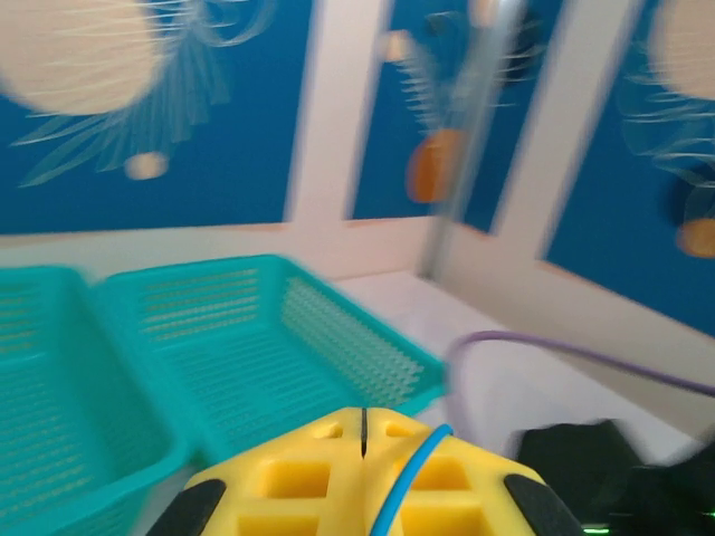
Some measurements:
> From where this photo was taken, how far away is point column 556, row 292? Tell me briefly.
Approximately 81.8 cm.
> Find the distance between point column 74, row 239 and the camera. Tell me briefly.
Its depth is about 54.7 cm.
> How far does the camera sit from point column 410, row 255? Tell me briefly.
Close to 99.4 cm.
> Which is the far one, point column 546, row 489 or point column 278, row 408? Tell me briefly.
That's point column 278, row 408.
